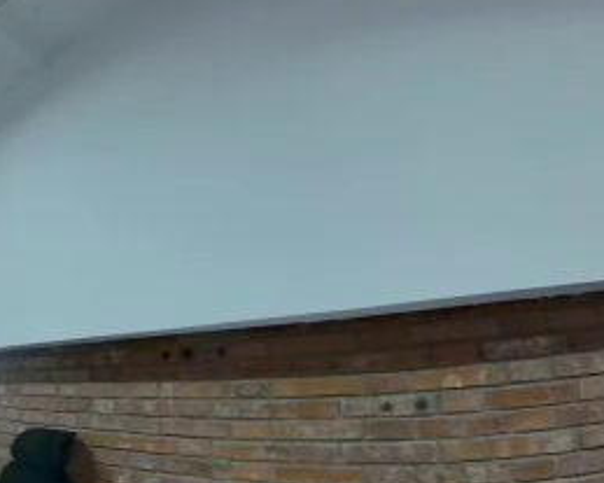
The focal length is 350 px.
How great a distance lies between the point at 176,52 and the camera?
1345mm

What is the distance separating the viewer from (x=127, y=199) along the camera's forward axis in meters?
1.096

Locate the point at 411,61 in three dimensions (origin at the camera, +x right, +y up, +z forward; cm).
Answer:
(34.2, 53.0, 109.0)

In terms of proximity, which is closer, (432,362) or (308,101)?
(432,362)

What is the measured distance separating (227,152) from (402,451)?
3.119 feet

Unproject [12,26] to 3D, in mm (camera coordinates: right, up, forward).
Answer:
(-1390, 1279, 1410)

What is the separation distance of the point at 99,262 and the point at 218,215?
1.435 ft

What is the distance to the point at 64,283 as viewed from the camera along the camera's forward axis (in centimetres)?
102.0

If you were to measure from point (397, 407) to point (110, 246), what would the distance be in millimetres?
971

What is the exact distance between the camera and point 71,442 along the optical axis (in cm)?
85.0

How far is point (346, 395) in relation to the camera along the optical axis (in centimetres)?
88.1

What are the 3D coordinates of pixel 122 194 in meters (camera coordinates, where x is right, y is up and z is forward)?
(-0.592, 0.183, 1.112)

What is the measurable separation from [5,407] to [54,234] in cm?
81.5

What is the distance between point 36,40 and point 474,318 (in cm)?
234.8

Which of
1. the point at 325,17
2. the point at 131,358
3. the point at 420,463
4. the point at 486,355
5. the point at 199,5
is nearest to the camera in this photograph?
the point at 420,463

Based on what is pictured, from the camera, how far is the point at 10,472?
79.2 centimetres

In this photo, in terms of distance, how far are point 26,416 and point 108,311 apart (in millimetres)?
688

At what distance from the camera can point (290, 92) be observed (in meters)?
1.127

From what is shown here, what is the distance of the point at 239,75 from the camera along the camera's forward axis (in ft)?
3.944

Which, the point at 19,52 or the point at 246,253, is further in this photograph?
the point at 19,52

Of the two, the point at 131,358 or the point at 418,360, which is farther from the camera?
the point at 131,358

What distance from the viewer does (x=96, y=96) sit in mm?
1374

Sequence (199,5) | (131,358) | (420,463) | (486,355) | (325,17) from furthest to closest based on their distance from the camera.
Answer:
(199,5) → (325,17) → (131,358) → (486,355) → (420,463)
